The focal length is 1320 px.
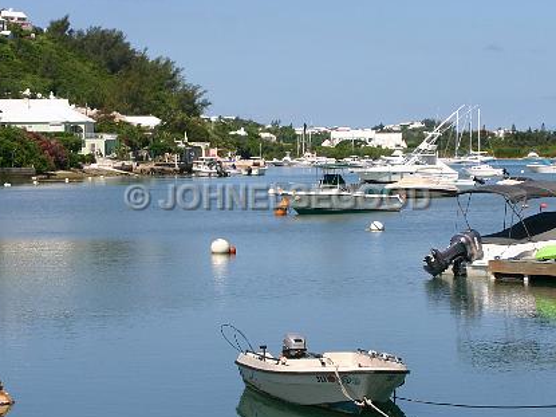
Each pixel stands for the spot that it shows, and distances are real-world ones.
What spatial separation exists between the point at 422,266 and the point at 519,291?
10764 mm

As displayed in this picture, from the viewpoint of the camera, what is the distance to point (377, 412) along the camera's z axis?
1064 inches

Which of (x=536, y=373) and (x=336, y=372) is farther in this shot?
(x=536, y=373)

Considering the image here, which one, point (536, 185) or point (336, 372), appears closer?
point (336, 372)

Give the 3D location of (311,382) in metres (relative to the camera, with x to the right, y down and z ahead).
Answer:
(0.67, 3.49, 26.47)

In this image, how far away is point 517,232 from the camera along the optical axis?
56874 mm

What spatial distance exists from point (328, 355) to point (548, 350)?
10283mm

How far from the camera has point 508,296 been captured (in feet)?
152

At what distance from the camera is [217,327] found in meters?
39.7

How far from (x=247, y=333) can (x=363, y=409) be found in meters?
12.2

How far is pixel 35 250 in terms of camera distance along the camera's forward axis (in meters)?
66.8

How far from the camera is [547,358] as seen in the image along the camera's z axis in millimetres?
34200

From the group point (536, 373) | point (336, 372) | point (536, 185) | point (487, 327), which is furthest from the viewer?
point (536, 185)

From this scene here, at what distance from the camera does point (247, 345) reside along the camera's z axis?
120ft

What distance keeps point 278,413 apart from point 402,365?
276 cm

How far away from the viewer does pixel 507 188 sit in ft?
192

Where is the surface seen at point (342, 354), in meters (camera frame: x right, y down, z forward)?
(1.33, 3.01, 27.26)

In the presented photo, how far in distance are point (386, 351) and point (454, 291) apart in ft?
46.1

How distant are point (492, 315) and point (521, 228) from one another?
15.4 m

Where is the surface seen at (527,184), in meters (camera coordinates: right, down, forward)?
(11.39, -1.10, 60.37)

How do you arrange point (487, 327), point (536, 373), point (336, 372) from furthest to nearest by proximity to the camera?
point (487, 327)
point (536, 373)
point (336, 372)

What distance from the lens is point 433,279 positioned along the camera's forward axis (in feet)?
173
